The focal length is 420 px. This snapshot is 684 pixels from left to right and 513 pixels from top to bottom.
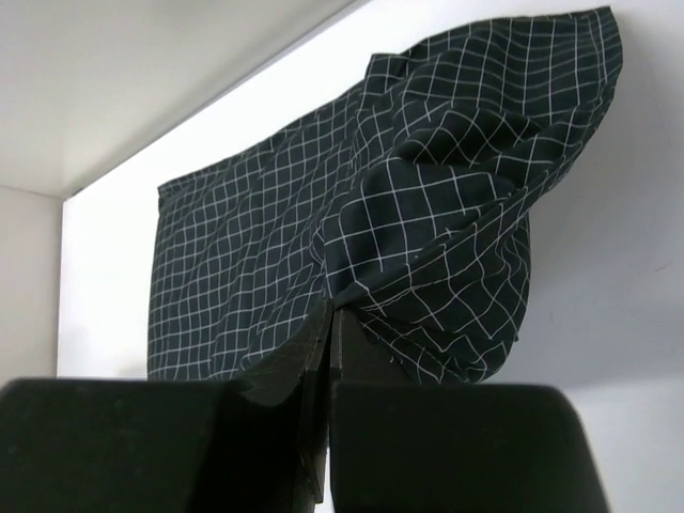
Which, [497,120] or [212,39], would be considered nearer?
[497,120]

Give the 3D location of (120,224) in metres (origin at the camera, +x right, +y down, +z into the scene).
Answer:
(-0.419, -0.051, 0.753)

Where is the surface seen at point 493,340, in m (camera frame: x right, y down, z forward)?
(0.076, 0.047, 0.225)

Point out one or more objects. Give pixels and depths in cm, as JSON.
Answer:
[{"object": "pillowcase", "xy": [426, 203], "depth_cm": 22.8}]

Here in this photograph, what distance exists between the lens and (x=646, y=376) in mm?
305

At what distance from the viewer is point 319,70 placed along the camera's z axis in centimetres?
52.9

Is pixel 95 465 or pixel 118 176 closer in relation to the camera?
pixel 95 465

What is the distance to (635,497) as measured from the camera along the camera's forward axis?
299 millimetres

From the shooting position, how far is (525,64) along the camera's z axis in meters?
0.330

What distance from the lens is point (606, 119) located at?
1.126 feet

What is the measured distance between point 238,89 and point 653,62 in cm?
50.4

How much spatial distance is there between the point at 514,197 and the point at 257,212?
34.8 cm

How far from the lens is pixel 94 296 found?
0.772 m

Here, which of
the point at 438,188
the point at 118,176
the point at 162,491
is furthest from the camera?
the point at 118,176

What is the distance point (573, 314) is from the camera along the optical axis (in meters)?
0.336

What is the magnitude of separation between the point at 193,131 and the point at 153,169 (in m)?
0.116

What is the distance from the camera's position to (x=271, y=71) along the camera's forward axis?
22.80 inches

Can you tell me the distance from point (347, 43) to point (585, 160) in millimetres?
312
